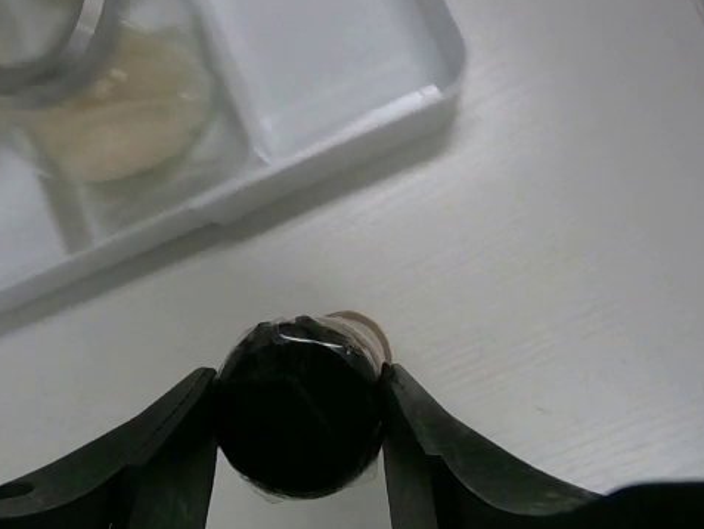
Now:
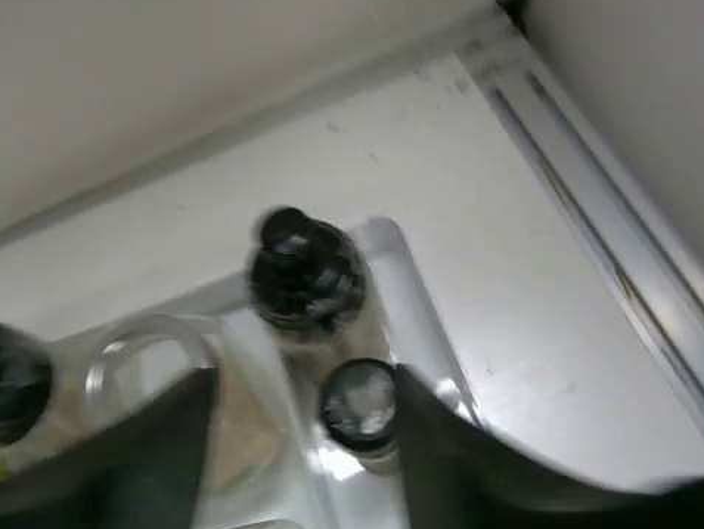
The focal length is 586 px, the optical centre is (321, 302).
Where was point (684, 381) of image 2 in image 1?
out of view
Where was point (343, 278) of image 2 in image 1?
out of view
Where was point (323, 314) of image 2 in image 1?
out of view
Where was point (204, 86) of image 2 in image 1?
out of view
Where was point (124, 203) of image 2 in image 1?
out of view
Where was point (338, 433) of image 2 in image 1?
moved
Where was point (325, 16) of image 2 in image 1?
out of view
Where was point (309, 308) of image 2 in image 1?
out of view
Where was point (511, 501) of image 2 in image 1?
on the gripper
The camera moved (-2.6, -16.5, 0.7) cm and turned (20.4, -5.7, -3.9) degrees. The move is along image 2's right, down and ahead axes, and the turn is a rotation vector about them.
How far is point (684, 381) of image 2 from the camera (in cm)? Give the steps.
Same point in image 1: out of view, so can't triangulate
Depth by eye ≈ 33.1 cm
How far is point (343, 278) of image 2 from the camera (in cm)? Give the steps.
Same point in image 1: out of view, so can't triangulate
Depth by eye ≈ 26.9 cm
